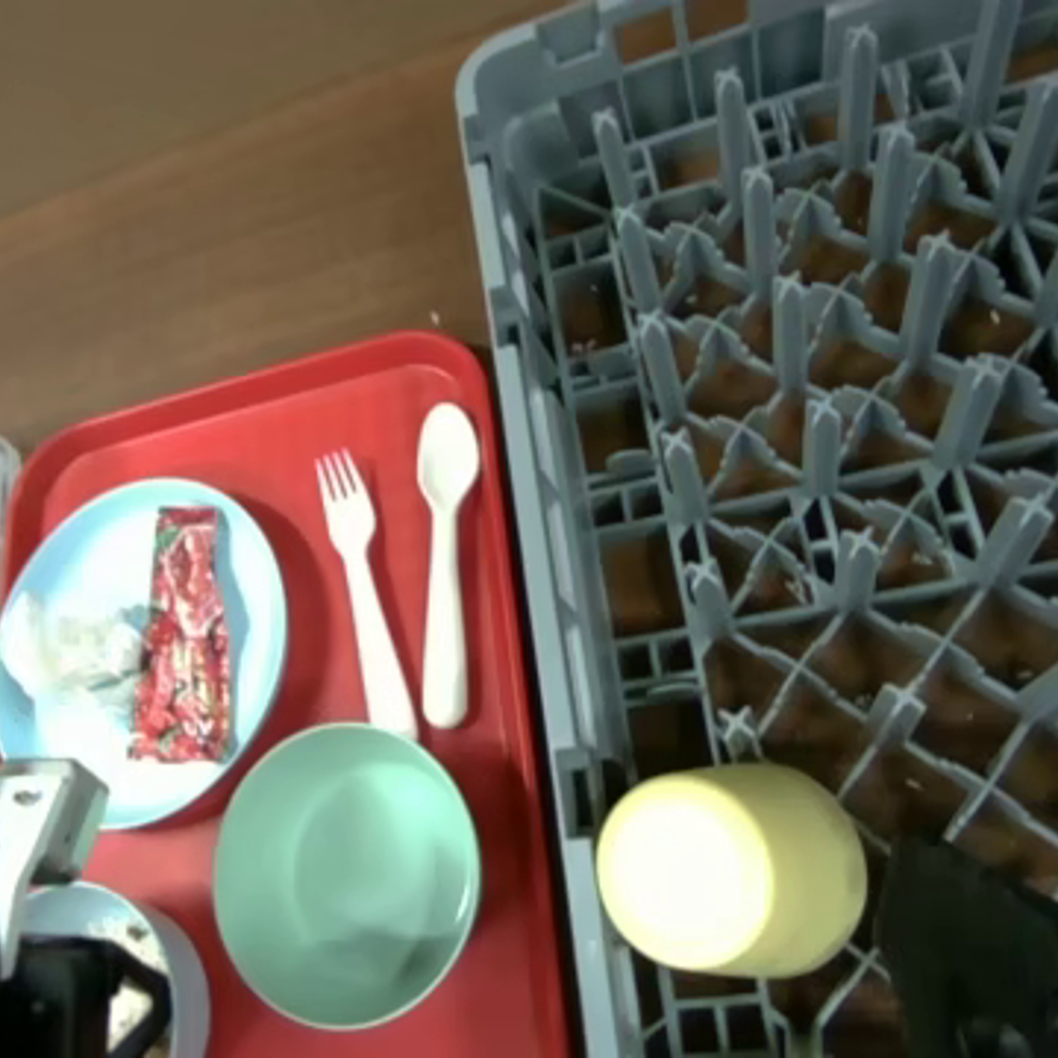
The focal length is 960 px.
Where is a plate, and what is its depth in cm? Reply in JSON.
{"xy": [92, 562], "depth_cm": 54.4}
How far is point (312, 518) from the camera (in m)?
0.504
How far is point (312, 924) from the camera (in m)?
0.428
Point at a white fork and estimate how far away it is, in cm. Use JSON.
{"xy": [339, 480], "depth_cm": 50.0}
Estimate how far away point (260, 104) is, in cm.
62.1
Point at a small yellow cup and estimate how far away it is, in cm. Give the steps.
Pixel: (733, 856)
Endpoints: (731, 765), (731, 974)
Size in pixels = 974 - 765 = 209 px
True size ≈ 6.1 cm
Distance from the camera = focal length · true size / size in pixels = 960 · 6.1 / 209 = 28.0 cm
